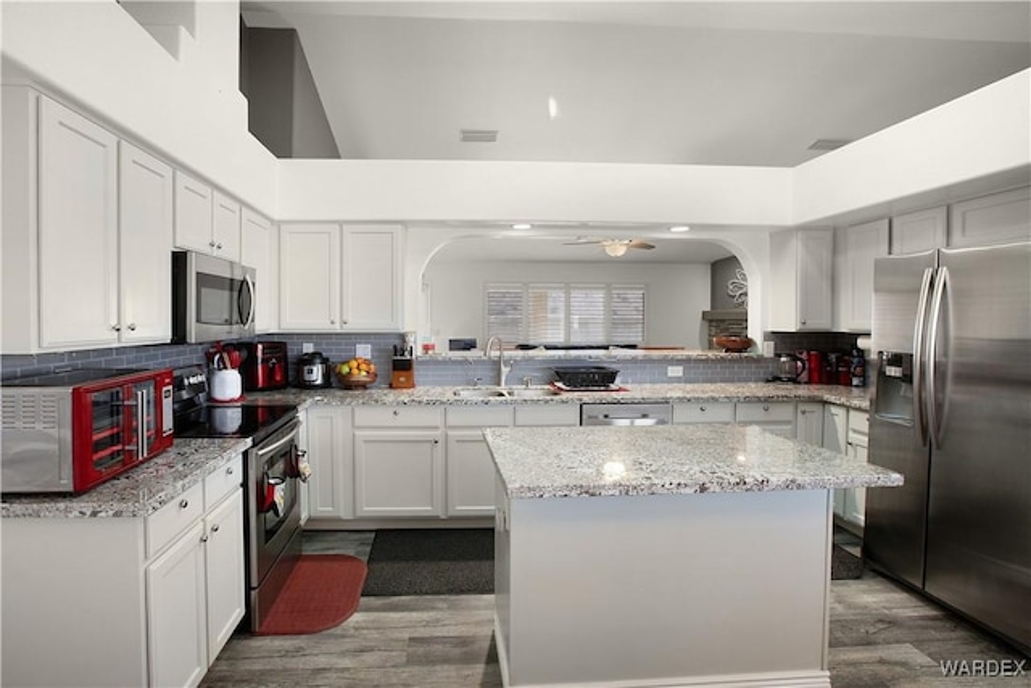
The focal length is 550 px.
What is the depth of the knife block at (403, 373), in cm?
395.7
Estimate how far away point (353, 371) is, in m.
3.848
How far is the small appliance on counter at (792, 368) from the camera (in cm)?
423.8
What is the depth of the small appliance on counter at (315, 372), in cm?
382.2
